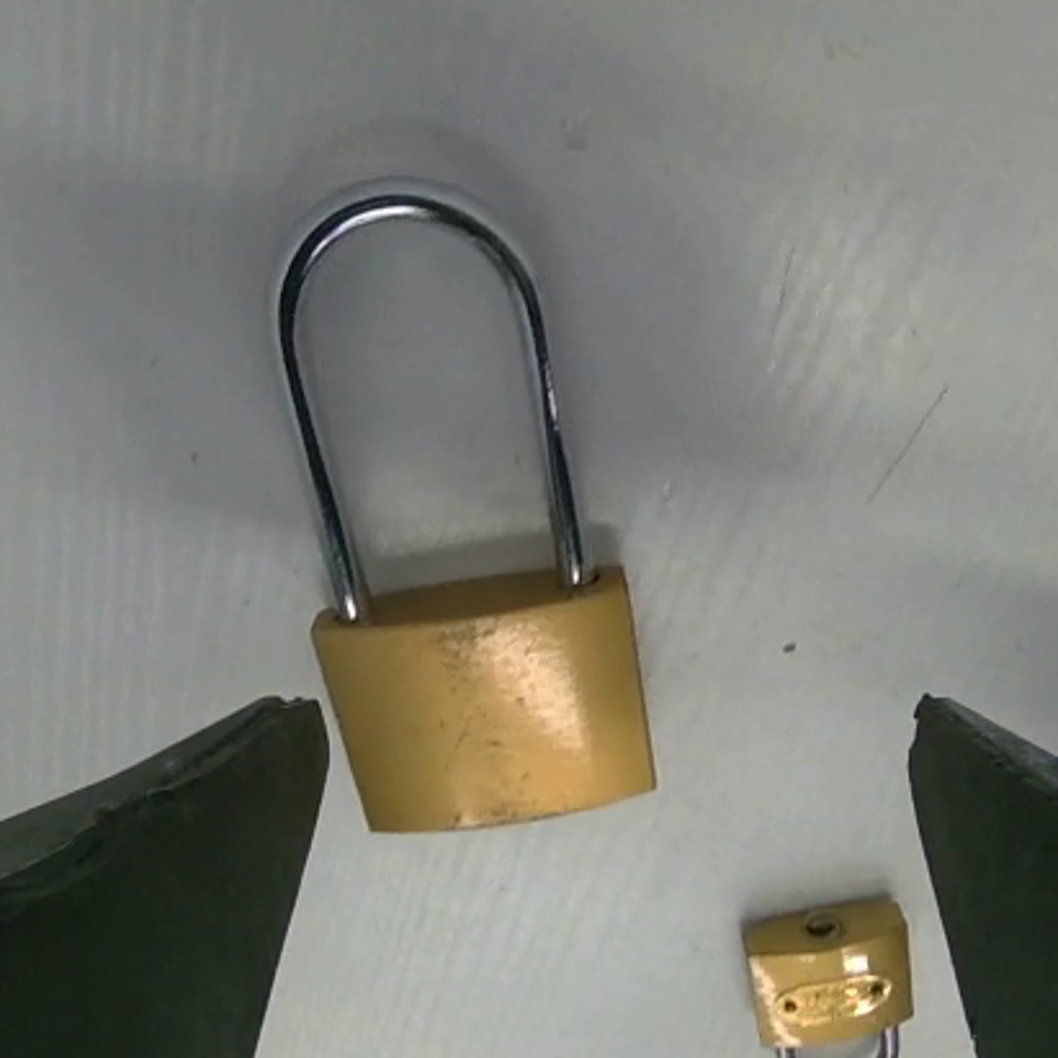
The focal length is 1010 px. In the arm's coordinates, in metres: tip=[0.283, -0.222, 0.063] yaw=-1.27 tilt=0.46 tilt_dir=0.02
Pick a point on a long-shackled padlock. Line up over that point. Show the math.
Long-shackled padlock: pixel (487, 698)
Spot straight below the gripper: (589, 624)
Gap right in the picture ≈ -0.019 m
Gap up in the picture ≈ -0.013 m
Picture right, in the arm's axes = (cos(yaw), sin(yaw)) = (cos(-1.27), sin(-1.27)) = (0.296, -0.955)
Picture up, in the arm's axes = (-sin(yaw), cos(yaw)) = (0.955, 0.296)
Move = gap right · picture right + gap up · picture up = -0.019 · (0.296, -0.955) + (-0.013) · (0.955, 0.296) = (-0.018, 0.014) m
Target = tip + move = (0.283, -0.222) + (-0.018, 0.014) = (0.265, -0.208) m
Length of the move = √((-0.018)² + 0.014²) = 0.023 m
Lined up before the move (within 0.02 m)? 0.023 ≥ 0.02, so no
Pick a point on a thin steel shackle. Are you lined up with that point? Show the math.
Thin steel shackle: pixel (384, 199)
Spot straight below the gripper: (589, 624)
Gap right in the picture ≈ -0.030 m
Gap up in the picture ≈ 0.070 m
Picture right, in the arm's axes = (cos(yaw), sin(yaw)) = (cos(-1.27), sin(-1.27)) = (0.296, -0.955)
Picture up, in the arm's axes = (-sin(yaw), cos(yaw)) = (0.955, 0.296)
Move = gap right · picture right + gap up · picture up = -0.030 · (0.296, -0.955) + 0.070 · (0.955, 0.296) = (0.058, 0.049) m
Target = tip + move = (0.283, -0.222) + (0.058, 0.049) = (0.341, -0.173) m
Length of the move = √(0.058² + 0.049²) = 0.076 m
Lined up (within 0.02 m)? 0.076 ≥ 0.02, so no
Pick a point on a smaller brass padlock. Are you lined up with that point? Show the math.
Smaller brass padlock: pixel (830, 969)
Spot straight below the gripper: (589, 624)
Gap right in the picture ≈ 0.053 m
Gap up in the picture ≈ -0.090 m
Picture right, in the arm's axes = (cos(yaw), sin(yaw)) = (cos(-1.27), sin(-1.27)) = (0.296, -0.955)
Picture up, in the arm's axes = (-sin(yaw), cos(yaw)) = (0.955, 0.296)
Move = gap right · picture right + gap up · picture up = 0.053 · (0.296, -0.955) + (-0.090) · (0.955, 0.296) = (-0.070, -0.077) m
Target = tip + move = (0.283, -0.222) + (-0.070, -0.077) = (0.213, -0.299) m
Length of the move = √((-0.070)² + (-0.077)²) = 0.104 m
Lined up (within 0.02 m)? 0.104 ≥ 0.02, so no
